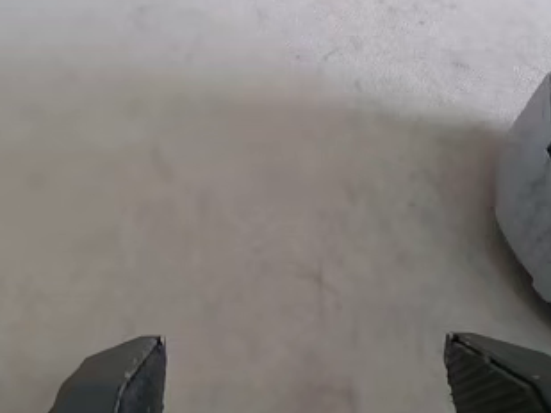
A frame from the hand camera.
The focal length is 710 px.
The 3D distance between the point at x=54, y=75 and the point at x=380, y=205 comes to 3.0 inches.
The 3D distance between the point at x=91, y=4 and the point at x=41, y=177 comes to 2.5 inches.
The 3D distance between the point at x=66, y=171 and the point at x=544, y=372 comes to 3.8 inches.
Between the point at x=91, y=4 and the point at x=66, y=171, the one that comes first in depth is the point at x=66, y=171.
Of the point at x=386, y=63 and the point at x=544, y=372, the one in front from the camera's view is the point at x=544, y=372.
